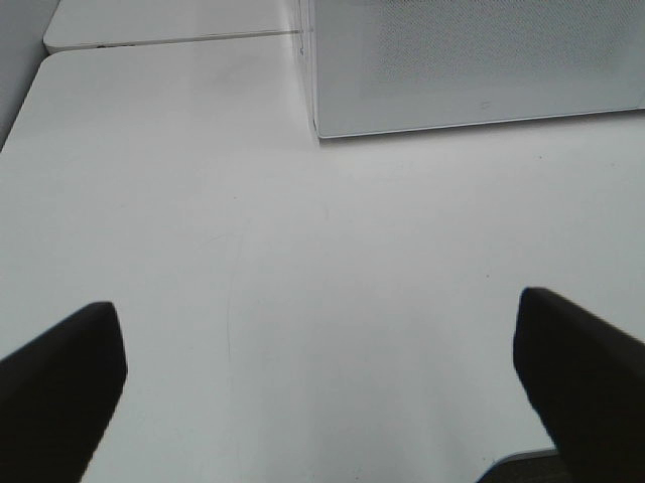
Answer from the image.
**Tell me how far into the scene the point at (475, 65) sits, measured from the camera. In cm, please. No need to be exact.**
50 cm

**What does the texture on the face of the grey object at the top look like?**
It has a fine, dotted, mesh-like texture.

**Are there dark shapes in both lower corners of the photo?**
Yes, there are.

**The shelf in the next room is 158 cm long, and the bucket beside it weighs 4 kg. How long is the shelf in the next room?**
158 cm

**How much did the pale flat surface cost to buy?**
Can't tell from the photo.

**which is deeper the spot at (21, 311) or the spot at (212, 161)**
The spot at (212, 161)

